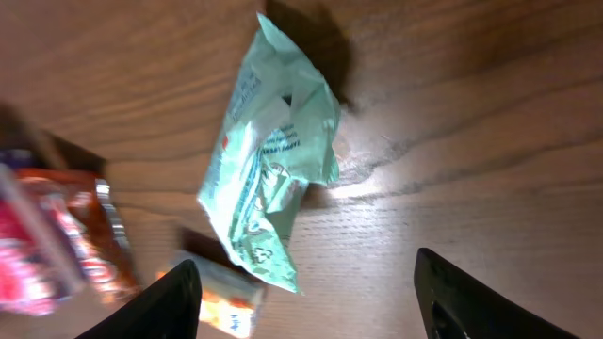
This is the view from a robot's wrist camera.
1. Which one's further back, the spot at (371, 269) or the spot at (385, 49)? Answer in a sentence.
Of the spot at (371, 269) and the spot at (385, 49), the camera is farther from the spot at (371, 269).
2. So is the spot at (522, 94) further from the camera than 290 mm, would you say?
no
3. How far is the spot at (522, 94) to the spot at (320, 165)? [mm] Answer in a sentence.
The distance separating the spot at (522, 94) and the spot at (320, 165) is roughly 86 mm.
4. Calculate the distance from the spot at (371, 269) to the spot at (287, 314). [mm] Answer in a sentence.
The segment joining the spot at (371, 269) and the spot at (287, 314) has a length of 92 mm.
